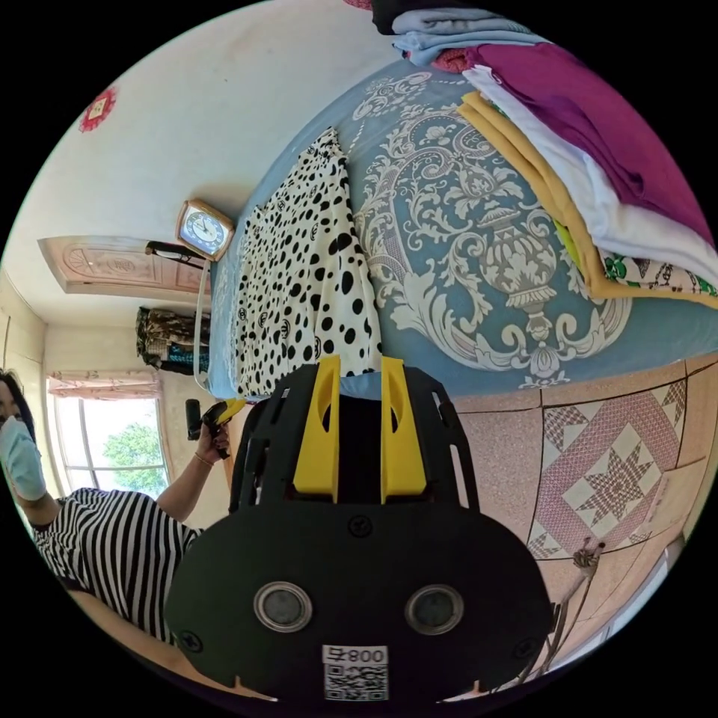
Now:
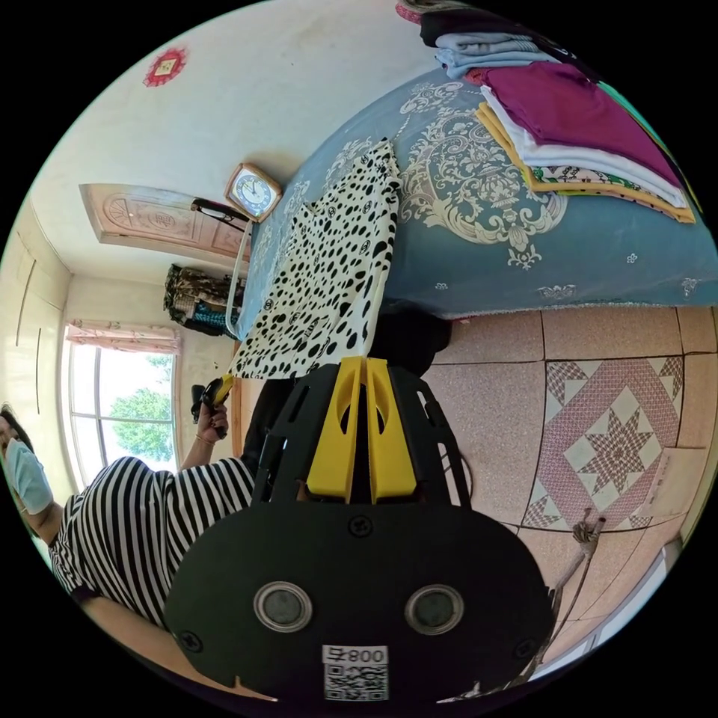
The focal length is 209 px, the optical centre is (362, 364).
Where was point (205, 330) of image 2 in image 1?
[182, 371]
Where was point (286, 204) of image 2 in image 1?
[238, 243]
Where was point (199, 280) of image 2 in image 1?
[168, 322]
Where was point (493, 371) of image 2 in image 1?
[486, 421]
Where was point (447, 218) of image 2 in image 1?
[429, 316]
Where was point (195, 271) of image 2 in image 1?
[163, 312]
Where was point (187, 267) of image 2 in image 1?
[155, 308]
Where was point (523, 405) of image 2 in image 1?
[519, 455]
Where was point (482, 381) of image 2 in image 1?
[473, 432]
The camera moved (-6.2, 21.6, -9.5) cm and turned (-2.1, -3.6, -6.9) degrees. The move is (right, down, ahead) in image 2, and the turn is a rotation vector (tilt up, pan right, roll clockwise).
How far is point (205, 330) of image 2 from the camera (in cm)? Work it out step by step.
Match in image 1: (182, 371)
Lens distortion: too large to triangulate
Estimated depth ≈ 265.5 cm
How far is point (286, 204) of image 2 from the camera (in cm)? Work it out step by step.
Match in image 1: (238, 243)
Lens distortion: too large to triangulate
Estimated depth ≈ 98.0 cm
